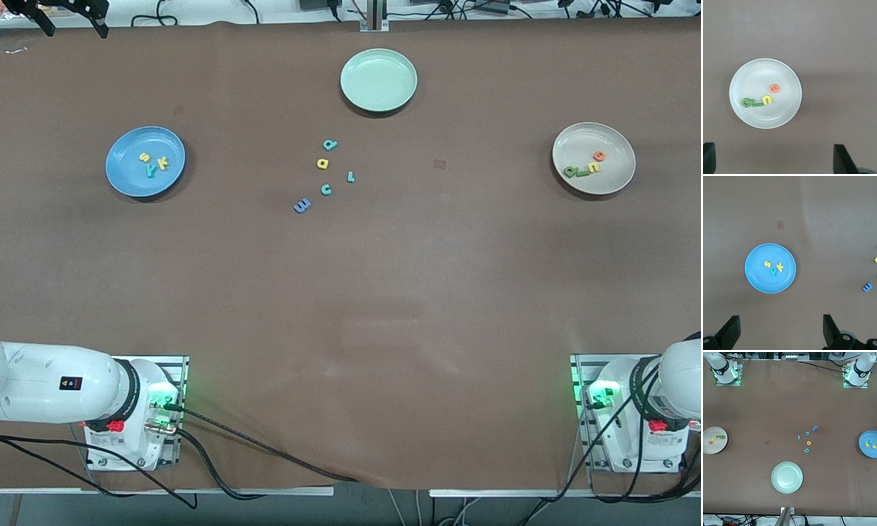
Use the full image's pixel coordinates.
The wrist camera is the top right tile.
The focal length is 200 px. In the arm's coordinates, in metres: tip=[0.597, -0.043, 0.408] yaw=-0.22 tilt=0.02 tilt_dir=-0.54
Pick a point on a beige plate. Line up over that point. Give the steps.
Beige plate: pixel (762, 70)
Where the gripper would land: (781, 78)
Error right in the image: about -0.054 m
Error up in the image: about 0.025 m
Image right, in the arm's axes = (cos(yaw), sin(yaw)) = (cos(-0.22), sin(-0.22)) = (0.976, -0.218)
Image up, in the arm's axes = (-sin(yaw), cos(yaw)) = (0.218, 0.976)
Move = error right * image right + error up * image up = -0.054 * (0.976, -0.218) + 0.025 * (0.218, 0.976) = (-0.047, 0.036) m
New position = tip + move = (0.597, -0.043) + (-0.047, 0.036) = (0.550, -0.007) m
Length of the move = sqrt((-0.047)^2 + 0.036^2) = 0.059 m
Already lined up (within 0.02 m)? 0.059 >= 0.02, so no
